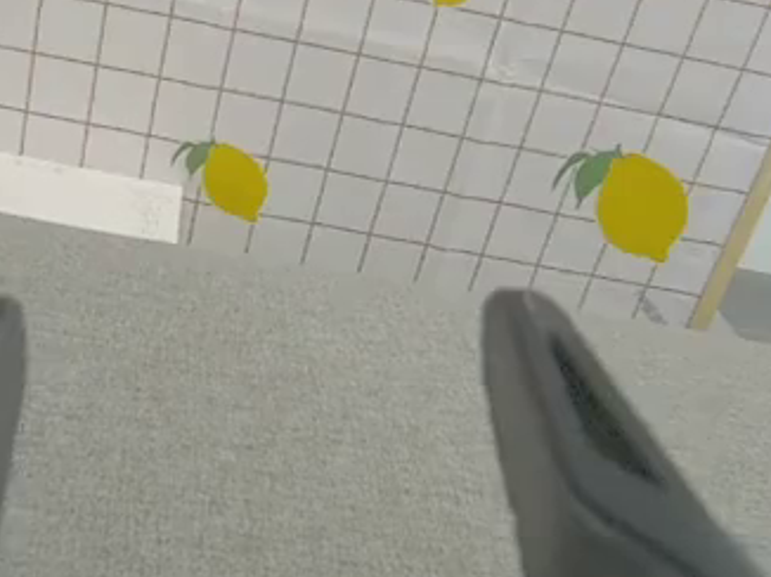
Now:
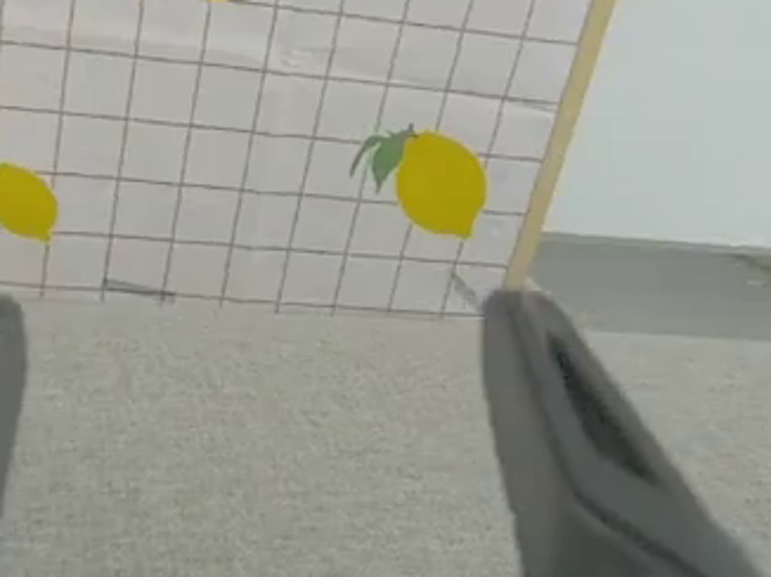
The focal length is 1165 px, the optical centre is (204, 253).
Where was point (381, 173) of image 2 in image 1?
[583, 190]
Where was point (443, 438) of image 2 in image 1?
[680, 418]
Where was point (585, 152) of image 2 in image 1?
out of view
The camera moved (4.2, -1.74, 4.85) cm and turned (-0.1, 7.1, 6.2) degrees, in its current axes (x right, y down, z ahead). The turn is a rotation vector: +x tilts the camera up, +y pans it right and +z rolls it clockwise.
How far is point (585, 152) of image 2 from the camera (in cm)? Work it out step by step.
In image 1: out of view, so can't triangulate
Depth ~ 115.7 cm
